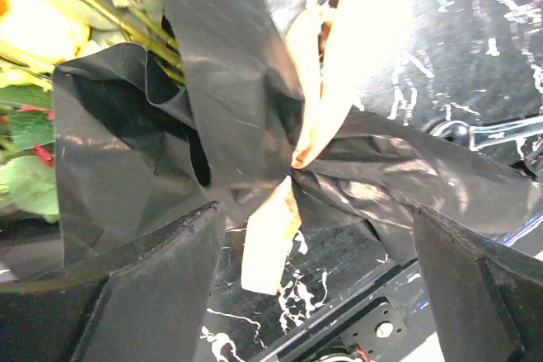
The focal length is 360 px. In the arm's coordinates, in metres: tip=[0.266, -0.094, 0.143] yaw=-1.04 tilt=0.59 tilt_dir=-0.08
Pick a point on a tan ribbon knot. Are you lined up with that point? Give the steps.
Tan ribbon knot: at (297, 159)
Going straight down, the gripper lands at: (284, 163)
Offset right in the picture: about 0.015 m
Offset up in the picture: about -0.009 m
Picture right, in the arm's axes = (cos(yaw), sin(yaw)) = (cos(-1.04), sin(-1.04)) = (0.506, -0.862)
Picture up, in the arm's axes = (-sin(yaw), cos(yaw)) = (0.862, 0.506)
Move = offset right * picture right + offset up * picture up = 0.015 * (0.506, -0.862) + (-0.009) * (0.862, 0.506) = (0.000, -0.017) m
Goal = tip + move = (0.266, -0.094) + (0.000, -0.017) = (0.266, -0.111) m
Distance to move = sqrt(0.000^2 + (-0.017)^2) = 0.017 m
Lined up (within 0.02 m)? 0.017 < 0.02, so yes
